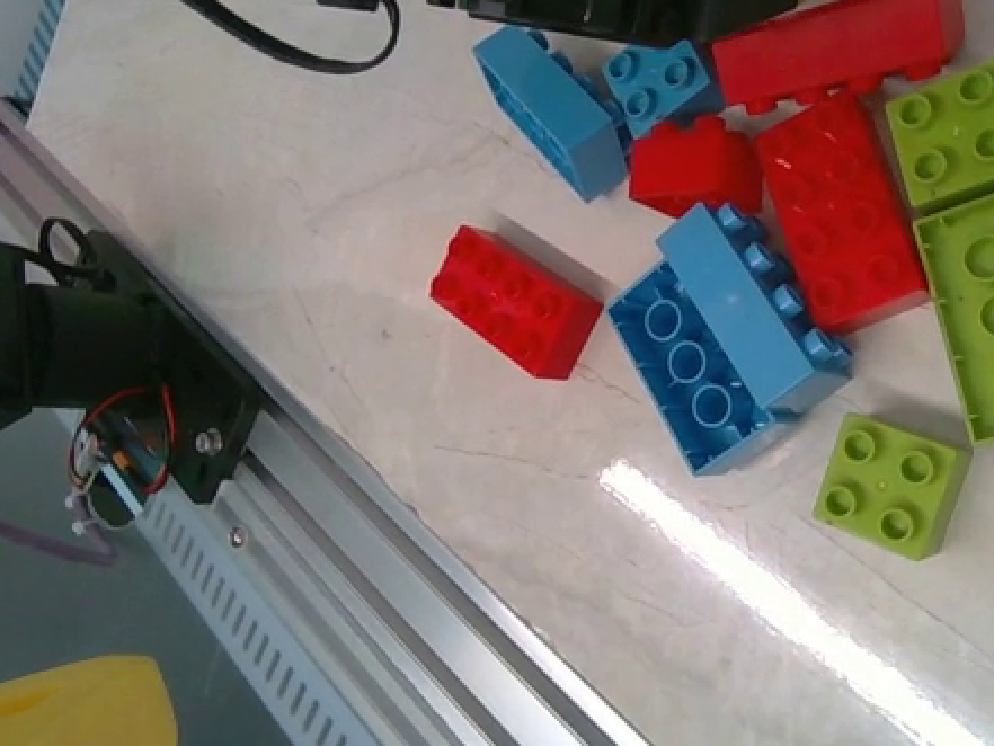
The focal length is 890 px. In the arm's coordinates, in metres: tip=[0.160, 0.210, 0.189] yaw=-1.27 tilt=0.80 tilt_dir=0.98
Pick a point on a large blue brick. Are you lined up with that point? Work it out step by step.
Large blue brick: at (726, 343)
Where the gripper would land if lowered straight down: (963, 560)
Gap right in the image ≈ -0.054 m
Gap up in the image ≈ 0.061 m
Image right, in the arm's axes = (cos(yaw), sin(yaw)) = (cos(-1.27), sin(-1.27)) = (0.296, -0.955)
Image up, in the arm's axes = (-sin(yaw), cos(yaw)) = (0.955, 0.296)
Move = gap right × image right + gap up × image up = -0.054 × (0.296, -0.955) + 0.061 × (0.955, 0.296) = (0.042, 0.070) m
Target = tip + move = (0.160, 0.210) + (0.042, 0.070) = (0.202, 0.280) m
Distance to move = √(0.042² + 0.070²) = 0.082 m
Lined up (within 0.02 m)? 0.082 ≥ 0.02, so no
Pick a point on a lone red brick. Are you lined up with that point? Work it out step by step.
Lone red brick: at (526, 300)
Where the gripper would land if lowered straight down: (963, 560)
Gap right in the image ≈ -0.139 m
Gap up in the image ≈ 0.086 m
Image right, in the arm's axes = (cos(yaw), sin(yaw)) = (cos(-1.27), sin(-1.27)) = (0.296, -0.955)
Image up, in the arm's axes = (-sin(yaw), cos(yaw)) = (0.955, 0.296)
Move = gap right × image right + gap up × image up = -0.139 × (0.296, -0.955) + 0.086 × (0.955, 0.296) = (0.041, 0.158) m
Target = tip + move = (0.160, 0.210) + (0.041, 0.158) = (0.201, 0.368) m
Distance to move = √(0.041² + 0.158²) = 0.163 m
Lined up (within 0.02 m)? 0.163 ≥ 0.02, so no
